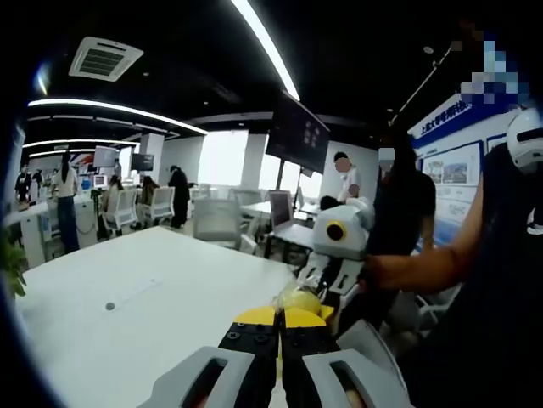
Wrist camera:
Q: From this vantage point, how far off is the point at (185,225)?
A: Roughly 345 centimetres
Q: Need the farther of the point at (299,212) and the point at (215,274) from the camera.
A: The point at (299,212)
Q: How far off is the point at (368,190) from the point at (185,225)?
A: Roughly 444 centimetres
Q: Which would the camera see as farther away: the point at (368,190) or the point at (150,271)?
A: The point at (368,190)
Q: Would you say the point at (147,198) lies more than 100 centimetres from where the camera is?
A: Yes
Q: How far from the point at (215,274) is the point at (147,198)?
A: Roughly 287 centimetres
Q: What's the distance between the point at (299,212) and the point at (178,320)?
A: Roughly 171 centimetres
